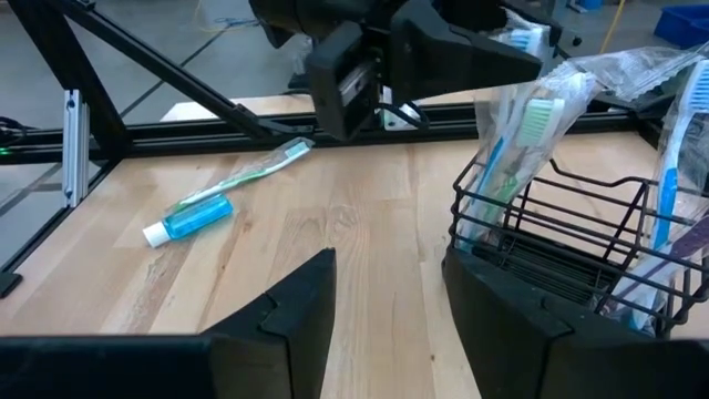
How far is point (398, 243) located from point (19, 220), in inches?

roughly 18.1 inches

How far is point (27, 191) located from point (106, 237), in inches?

roughly 7.6 inches

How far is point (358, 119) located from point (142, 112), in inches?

roughly 119.7 inches

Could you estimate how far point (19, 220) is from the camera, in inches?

roughly 17.0 inches

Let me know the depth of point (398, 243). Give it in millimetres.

roughly 352 millimetres

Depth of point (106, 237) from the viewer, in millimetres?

roughly 396 millimetres

